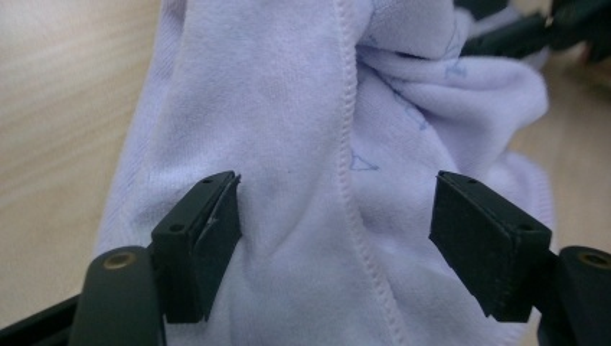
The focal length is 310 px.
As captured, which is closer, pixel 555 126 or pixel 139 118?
pixel 139 118

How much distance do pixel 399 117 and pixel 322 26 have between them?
59 millimetres

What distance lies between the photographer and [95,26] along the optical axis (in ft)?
0.457

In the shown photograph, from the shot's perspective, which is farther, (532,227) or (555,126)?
(555,126)

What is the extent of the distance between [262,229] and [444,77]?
101 mm

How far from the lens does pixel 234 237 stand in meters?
0.095

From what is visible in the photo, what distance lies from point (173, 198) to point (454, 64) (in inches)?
4.85

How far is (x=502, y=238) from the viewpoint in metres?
0.068

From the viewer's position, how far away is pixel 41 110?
114 millimetres

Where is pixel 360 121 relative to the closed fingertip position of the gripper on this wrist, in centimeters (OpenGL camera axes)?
(1.7, 3.2, -3.5)

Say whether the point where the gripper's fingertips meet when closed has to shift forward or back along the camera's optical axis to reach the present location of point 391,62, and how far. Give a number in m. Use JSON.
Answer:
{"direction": "forward", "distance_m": 0.033}

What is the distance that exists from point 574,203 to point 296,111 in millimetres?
169

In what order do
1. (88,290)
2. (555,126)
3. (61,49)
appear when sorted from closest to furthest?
1. (88,290)
2. (61,49)
3. (555,126)

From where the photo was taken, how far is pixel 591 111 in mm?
225

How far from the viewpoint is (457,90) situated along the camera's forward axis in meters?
0.134

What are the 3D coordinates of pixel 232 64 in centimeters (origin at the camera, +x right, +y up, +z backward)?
(-2.6, 3.9, -11.1)

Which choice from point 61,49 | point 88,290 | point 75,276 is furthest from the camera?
point 61,49

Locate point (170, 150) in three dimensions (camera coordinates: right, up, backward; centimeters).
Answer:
(-4.4, 0.7, -10.1)

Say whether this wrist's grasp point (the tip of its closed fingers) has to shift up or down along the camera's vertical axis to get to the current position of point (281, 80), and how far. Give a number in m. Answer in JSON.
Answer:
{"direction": "up", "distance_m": 0.041}

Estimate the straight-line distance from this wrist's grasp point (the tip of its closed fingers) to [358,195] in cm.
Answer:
1.2

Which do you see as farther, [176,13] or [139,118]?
[176,13]

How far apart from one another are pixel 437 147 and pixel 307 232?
73mm

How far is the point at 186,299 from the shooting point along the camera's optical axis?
0.067m

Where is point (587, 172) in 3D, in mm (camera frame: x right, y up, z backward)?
(170, 1, -188)

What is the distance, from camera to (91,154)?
0.111 meters

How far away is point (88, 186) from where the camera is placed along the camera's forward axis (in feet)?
0.345

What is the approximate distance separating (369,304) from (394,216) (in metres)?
0.035
